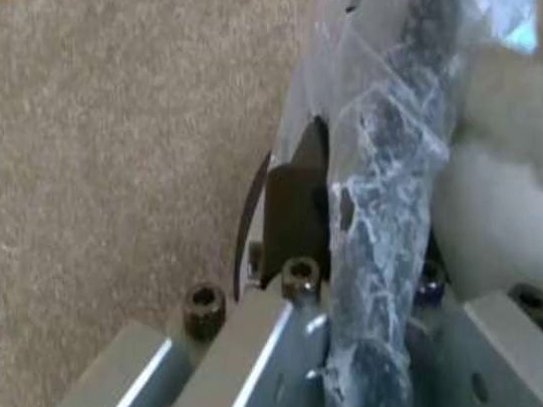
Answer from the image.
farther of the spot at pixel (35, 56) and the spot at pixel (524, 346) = spot at pixel (35, 56)
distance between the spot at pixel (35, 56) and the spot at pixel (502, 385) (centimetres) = 37.5
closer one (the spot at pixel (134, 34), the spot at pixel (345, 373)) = spot at pixel (345, 373)
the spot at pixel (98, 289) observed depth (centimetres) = 34.0
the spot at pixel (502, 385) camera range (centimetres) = 8.1
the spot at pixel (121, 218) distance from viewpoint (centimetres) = 34.8
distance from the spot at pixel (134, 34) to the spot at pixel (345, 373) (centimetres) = 32.4
